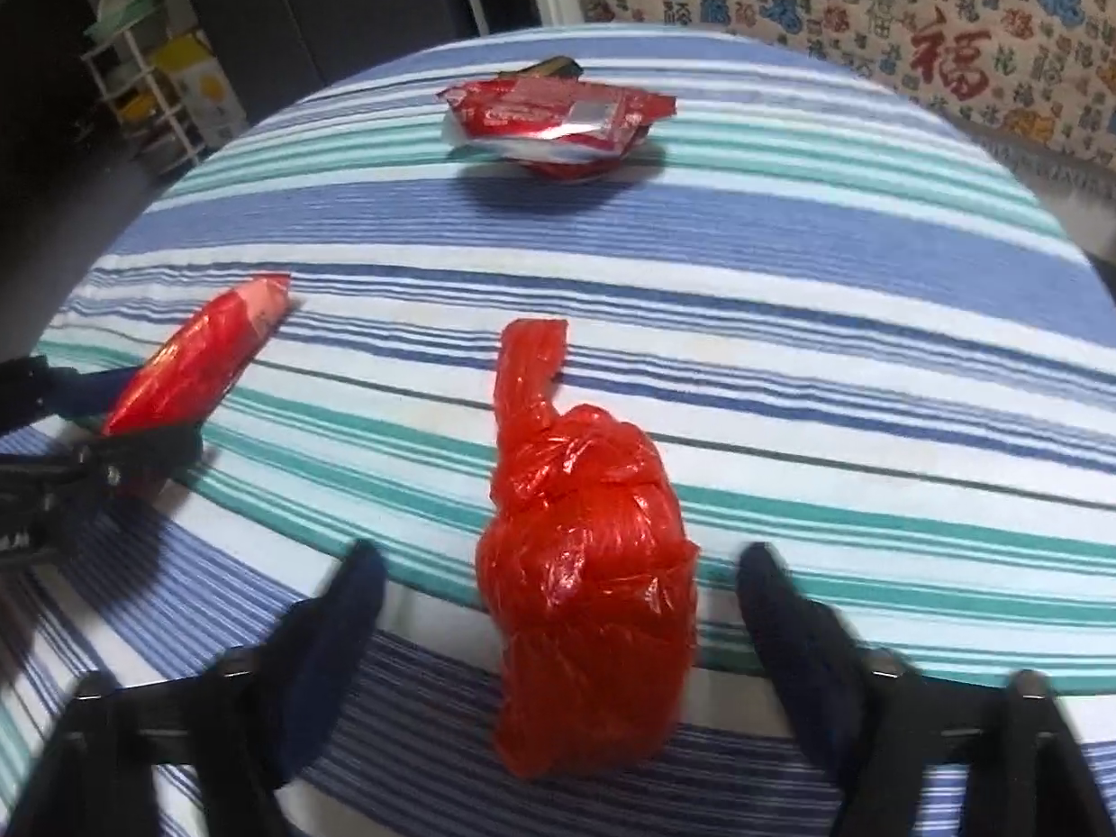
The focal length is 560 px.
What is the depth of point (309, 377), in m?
0.200
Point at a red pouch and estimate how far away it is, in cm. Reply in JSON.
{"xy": [564, 129], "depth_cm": 18.6}
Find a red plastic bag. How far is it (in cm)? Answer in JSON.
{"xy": [585, 556], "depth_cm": 10.6}
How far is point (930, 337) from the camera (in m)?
0.160
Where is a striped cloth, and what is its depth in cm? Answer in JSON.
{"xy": [875, 365], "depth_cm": 15.8}
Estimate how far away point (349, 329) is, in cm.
21.1
